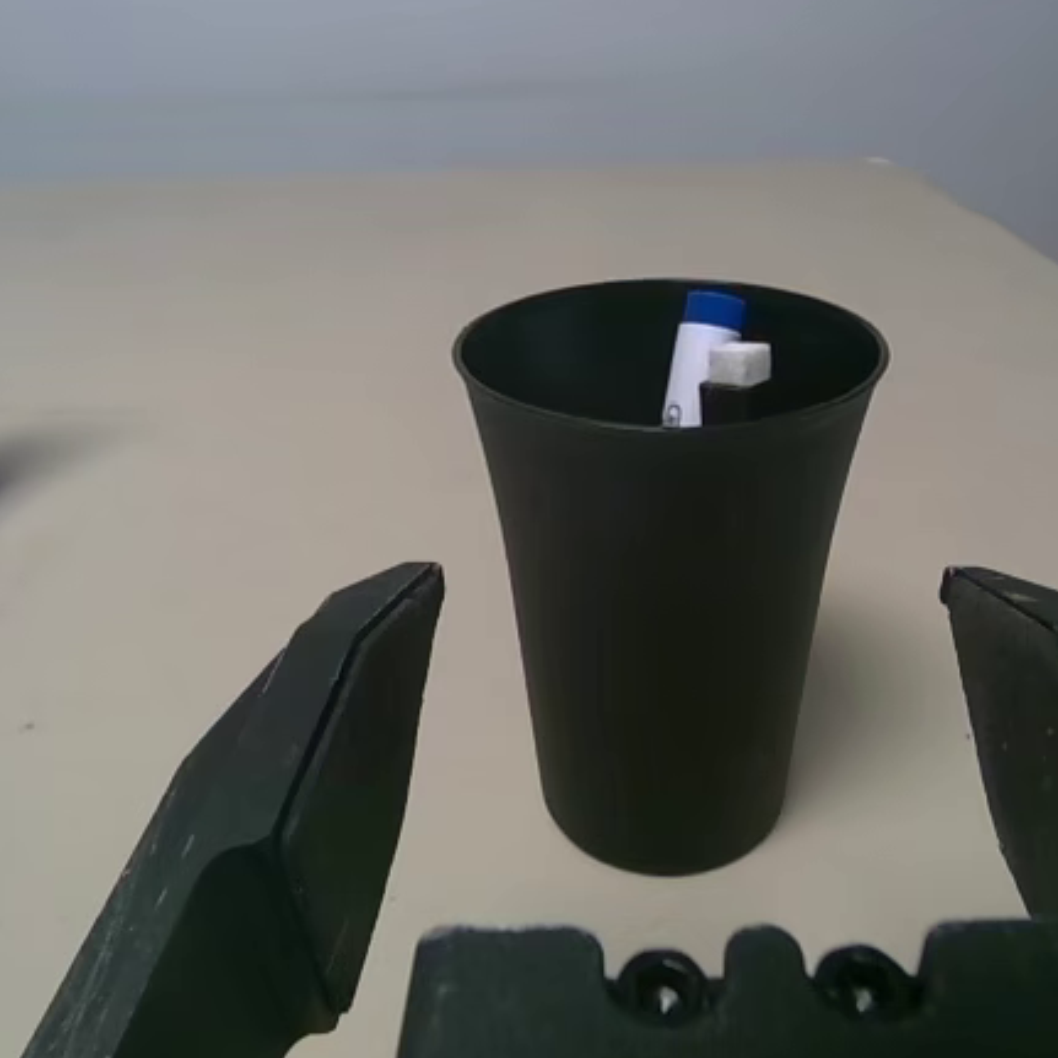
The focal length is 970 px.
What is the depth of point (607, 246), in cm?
72.3
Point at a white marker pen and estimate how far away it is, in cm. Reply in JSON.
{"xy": [688, 354], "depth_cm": 21.8}
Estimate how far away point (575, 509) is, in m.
0.172
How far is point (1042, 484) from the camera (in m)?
0.376
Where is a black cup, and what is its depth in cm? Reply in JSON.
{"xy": [668, 595], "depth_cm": 17.9}
